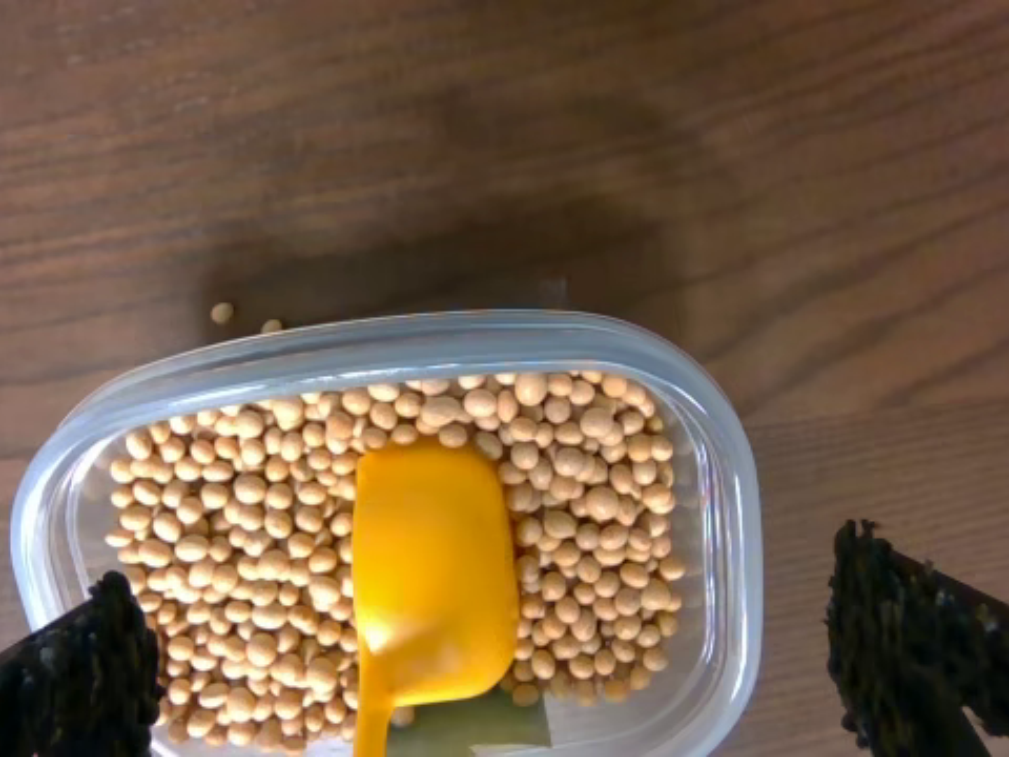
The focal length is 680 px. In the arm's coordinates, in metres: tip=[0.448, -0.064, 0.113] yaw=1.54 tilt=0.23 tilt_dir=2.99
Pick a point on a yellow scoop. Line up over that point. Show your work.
Yellow scoop: pixel (436, 585)
Going straight down, the gripper lands at: (457, 474)
Gap right in the picture ≈ -0.004 m
Gap up in the picture ≈ -0.022 m
Picture right, in the arm's axes = (cos(yaw), sin(yaw)) = (cos(1.54), sin(1.54)) = (0.031, 1.000)
Picture up, in the arm's axes = (-sin(yaw), cos(yaw)) = (-1.000, 0.031)
Move = gap right × picture right + gap up × picture up = -0.004 × (0.031, 1.000) + (-0.022) × (-1.000, 0.031) = (0.022, -0.005) m
Target = tip + move = (0.448, -0.064) + (0.022, -0.005) = (0.470, -0.069) m
Distance to move = √(0.022² + (-0.005)²) = 0.023 m
Lined up already (within 0.02 m)? 0.023 ≥ 0.02, so no
